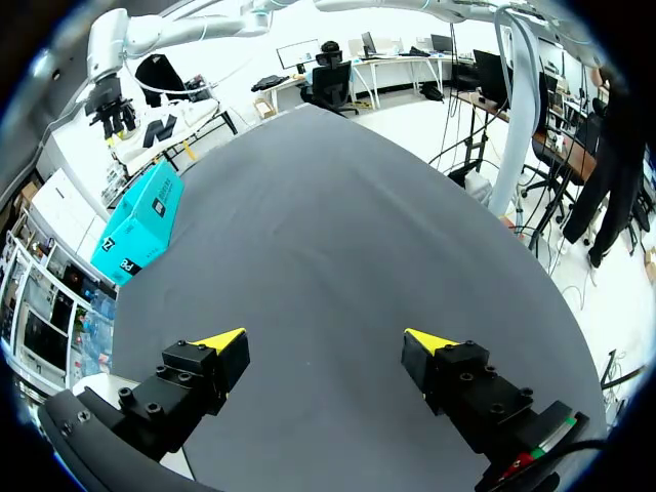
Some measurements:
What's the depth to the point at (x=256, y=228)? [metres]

0.428 m.

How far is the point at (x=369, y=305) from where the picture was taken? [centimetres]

27.8 cm.

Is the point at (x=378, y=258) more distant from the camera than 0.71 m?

Nope.

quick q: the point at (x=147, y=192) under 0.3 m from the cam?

Nope.

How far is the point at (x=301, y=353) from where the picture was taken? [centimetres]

26.2 cm.

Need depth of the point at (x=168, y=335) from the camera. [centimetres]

32.6 cm.

